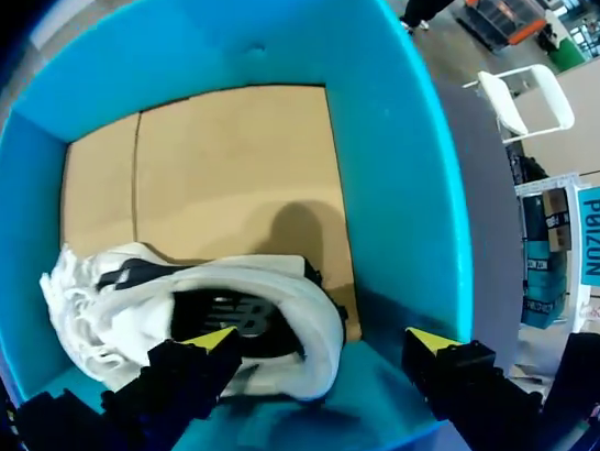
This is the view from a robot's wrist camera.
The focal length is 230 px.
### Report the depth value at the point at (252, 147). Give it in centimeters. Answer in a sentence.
The depth of the point at (252, 147) is 20.8 cm.

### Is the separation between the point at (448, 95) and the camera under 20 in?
Yes

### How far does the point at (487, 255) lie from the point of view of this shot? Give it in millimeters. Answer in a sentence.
From the lens, the point at (487, 255) is about 236 mm away.

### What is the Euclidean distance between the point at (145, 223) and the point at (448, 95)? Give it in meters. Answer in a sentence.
The distance of the point at (145, 223) from the point at (448, 95) is about 0.424 m.

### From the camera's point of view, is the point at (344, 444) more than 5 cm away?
Yes

